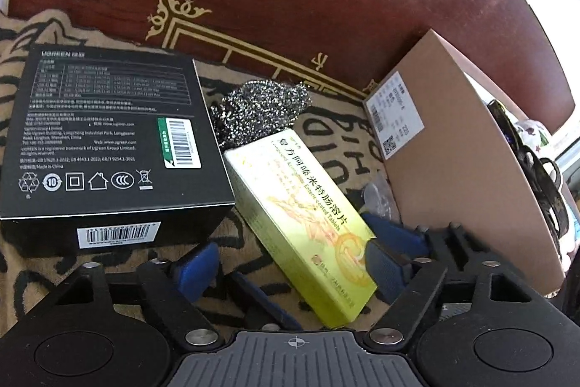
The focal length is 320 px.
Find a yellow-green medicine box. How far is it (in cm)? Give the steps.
Position in the image: (302, 221)
Edges: (247, 144), (366, 303)
Size in pixels = √((366 − 247)² + (303 − 144)²) = 199 px
Physical size ≈ 11.8 cm
Distance from the camera = focal length × physical size ÷ size in pixels = 320 × 11.8 ÷ 199 = 19.0 cm
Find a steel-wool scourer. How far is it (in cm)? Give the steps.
Position in the image: (260, 111)
Edges: (250, 80), (269, 135)
Size in pixels = √((269 − 250)² + (135 − 80)²) = 58 px
Physical size ≈ 3.9 cm
Distance from the camera = focal length × physical size ÷ size in pixels = 320 × 3.9 ÷ 58 = 21.5 cm
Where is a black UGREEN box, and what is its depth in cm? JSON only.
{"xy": [113, 141], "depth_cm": 11.5}
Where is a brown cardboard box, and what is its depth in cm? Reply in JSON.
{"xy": [462, 162], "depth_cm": 22.4}
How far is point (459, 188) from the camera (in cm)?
22.3
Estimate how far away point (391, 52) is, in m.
0.306
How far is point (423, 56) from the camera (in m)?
0.277
